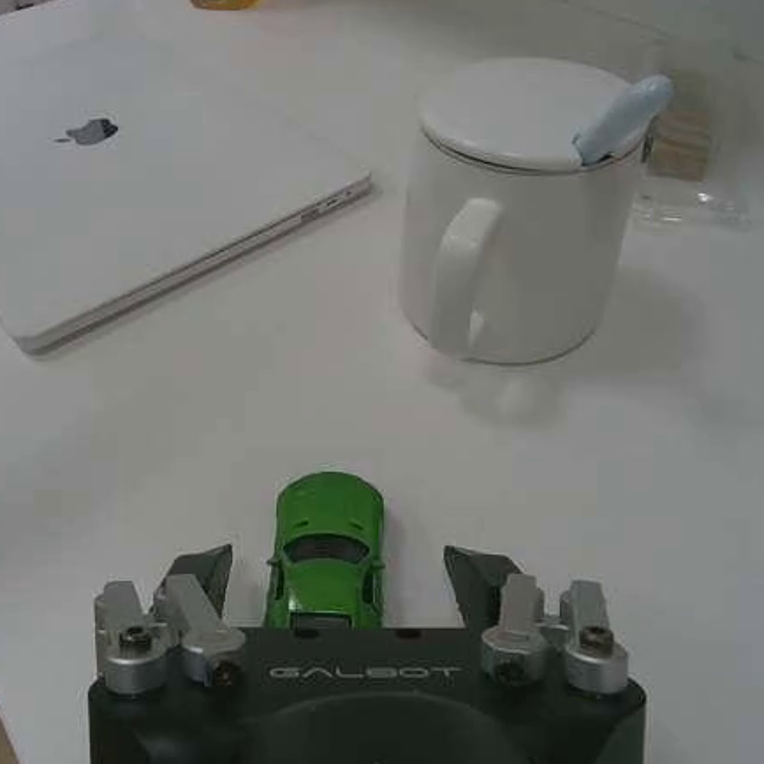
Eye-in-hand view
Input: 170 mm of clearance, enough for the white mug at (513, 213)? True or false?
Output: true
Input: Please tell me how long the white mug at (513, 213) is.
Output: I'd guess 123 mm.
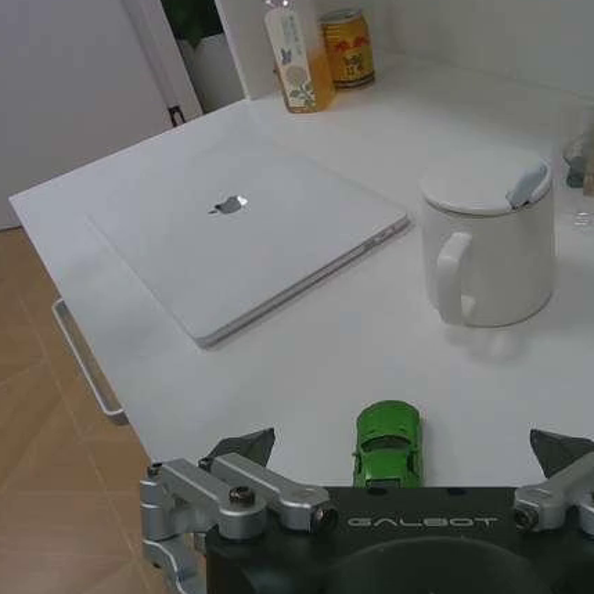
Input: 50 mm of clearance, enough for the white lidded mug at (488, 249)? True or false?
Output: false
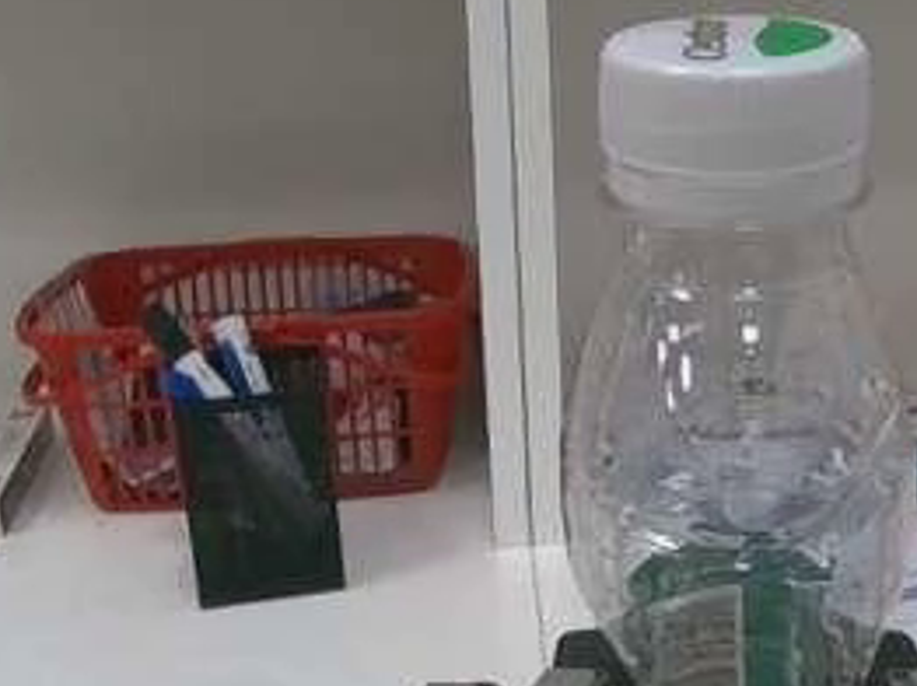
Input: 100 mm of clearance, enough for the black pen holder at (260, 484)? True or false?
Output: true
